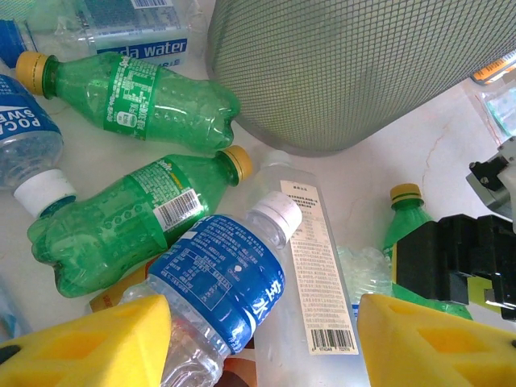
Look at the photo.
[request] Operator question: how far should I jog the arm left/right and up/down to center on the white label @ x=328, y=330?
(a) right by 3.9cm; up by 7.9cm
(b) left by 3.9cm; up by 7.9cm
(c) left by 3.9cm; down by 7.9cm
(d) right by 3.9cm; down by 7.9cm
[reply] d
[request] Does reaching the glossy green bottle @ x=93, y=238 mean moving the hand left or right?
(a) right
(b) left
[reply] b
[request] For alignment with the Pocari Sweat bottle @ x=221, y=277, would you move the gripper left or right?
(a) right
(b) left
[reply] b
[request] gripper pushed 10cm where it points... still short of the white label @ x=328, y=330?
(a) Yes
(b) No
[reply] b
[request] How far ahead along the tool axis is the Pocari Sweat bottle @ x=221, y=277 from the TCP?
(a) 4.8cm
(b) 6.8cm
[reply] a
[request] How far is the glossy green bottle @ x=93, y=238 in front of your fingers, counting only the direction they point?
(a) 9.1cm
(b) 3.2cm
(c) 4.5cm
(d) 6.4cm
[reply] a
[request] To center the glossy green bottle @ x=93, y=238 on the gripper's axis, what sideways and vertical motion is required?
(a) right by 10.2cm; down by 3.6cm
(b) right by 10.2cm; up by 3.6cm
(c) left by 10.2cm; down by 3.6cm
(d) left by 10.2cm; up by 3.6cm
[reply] c
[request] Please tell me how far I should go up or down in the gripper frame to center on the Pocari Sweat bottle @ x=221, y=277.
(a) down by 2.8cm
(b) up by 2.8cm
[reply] a
